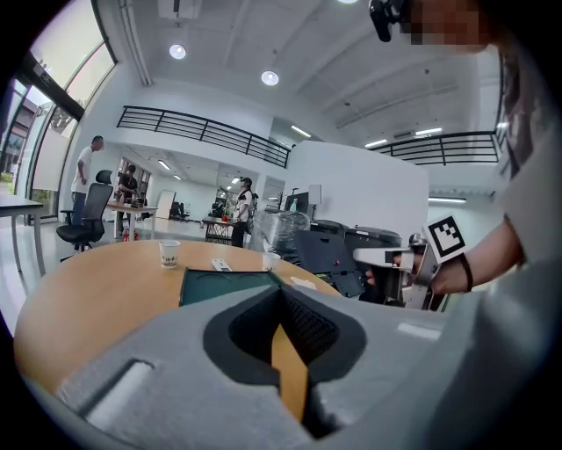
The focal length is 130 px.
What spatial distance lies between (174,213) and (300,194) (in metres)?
6.744

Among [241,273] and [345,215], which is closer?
[241,273]

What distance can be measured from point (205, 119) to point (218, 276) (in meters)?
4.943

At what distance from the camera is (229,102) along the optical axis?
138.19 inches

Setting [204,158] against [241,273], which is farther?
[204,158]

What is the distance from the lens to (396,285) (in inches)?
7.03

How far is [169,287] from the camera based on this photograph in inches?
11.07

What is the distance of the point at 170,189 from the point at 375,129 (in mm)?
10780

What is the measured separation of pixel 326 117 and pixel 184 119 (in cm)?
587.5

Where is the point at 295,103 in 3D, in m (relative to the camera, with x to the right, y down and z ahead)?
(0.626, -4.902, 4.357)

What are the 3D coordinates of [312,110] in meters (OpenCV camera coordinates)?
(1.430, -5.024, 4.820)

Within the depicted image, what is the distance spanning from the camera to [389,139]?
4.879 m

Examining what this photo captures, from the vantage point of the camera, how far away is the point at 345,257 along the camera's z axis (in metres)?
0.933

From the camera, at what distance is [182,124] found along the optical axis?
2.925 meters

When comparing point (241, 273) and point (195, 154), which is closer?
point (241, 273)

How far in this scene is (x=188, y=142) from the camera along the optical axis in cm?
309.4

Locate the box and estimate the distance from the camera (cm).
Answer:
(223, 284), 28.4 cm

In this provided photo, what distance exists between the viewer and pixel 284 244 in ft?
4.465
